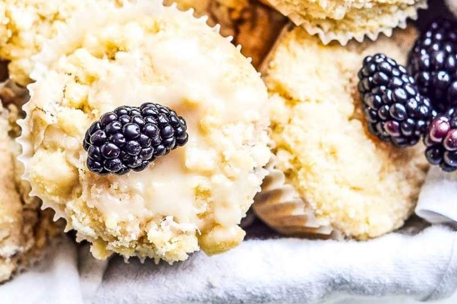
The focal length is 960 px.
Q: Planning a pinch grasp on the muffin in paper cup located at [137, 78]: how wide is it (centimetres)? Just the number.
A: 7
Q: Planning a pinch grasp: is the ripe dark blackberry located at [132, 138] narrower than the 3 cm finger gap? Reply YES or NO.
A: YES.
